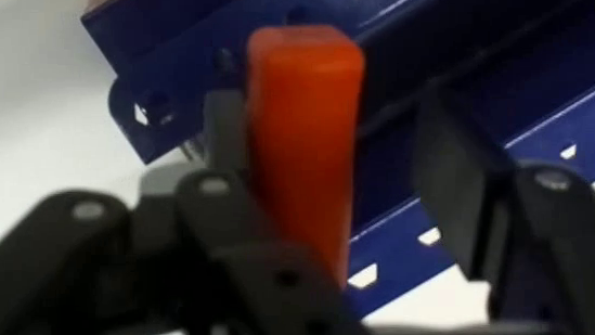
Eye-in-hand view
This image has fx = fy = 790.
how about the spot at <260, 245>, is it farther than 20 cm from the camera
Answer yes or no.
no
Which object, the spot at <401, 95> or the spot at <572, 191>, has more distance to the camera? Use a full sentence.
From the camera's viewpoint, the farther of the spot at <401, 95> and the spot at <572, 191> is the spot at <401, 95>.
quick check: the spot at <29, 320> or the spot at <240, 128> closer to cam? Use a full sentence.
Of the spot at <240, 128> and the spot at <29, 320>, the one nearer the lens is the spot at <29, 320>.
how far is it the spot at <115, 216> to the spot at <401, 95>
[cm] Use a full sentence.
The direct distance between the spot at <115, 216> and the spot at <401, 95> works out to 17.5 cm.
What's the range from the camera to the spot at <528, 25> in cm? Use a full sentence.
The estimated depth of the spot at <528, 25> from the camera is 28.0 cm.
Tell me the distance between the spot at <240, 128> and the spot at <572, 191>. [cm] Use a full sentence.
The distance separating the spot at <240, 128> and the spot at <572, 191> is roughly 6.0 cm.
